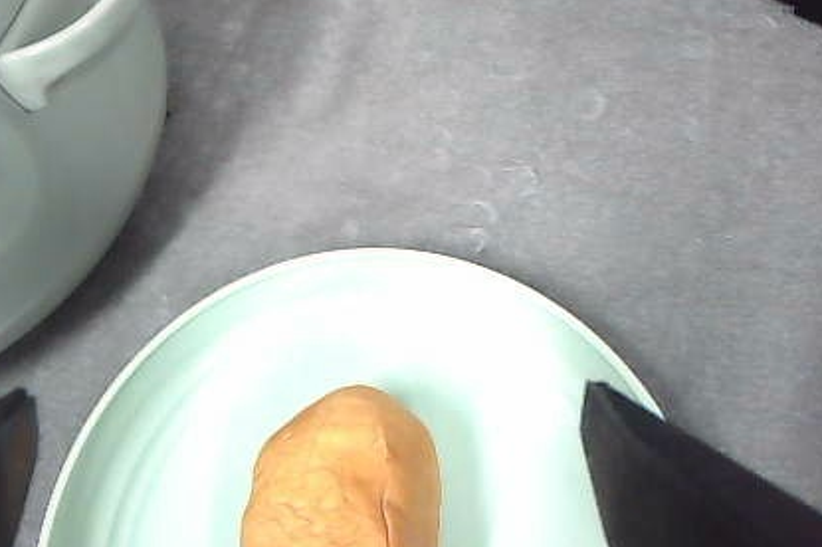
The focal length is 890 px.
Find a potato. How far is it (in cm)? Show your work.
Pixel: (339, 530)
Edges: (242, 529), (436, 539)
Size in the image = √((436 - 242)² + (539 - 529)²) = 194 px
Real size ≈ 5.5 cm
Depth = focal length · real size / size in the image = 890 · 5.5 / 194 = 25.2 cm
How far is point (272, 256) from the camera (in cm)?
35.3
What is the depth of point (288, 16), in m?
0.416
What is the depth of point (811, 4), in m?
0.344
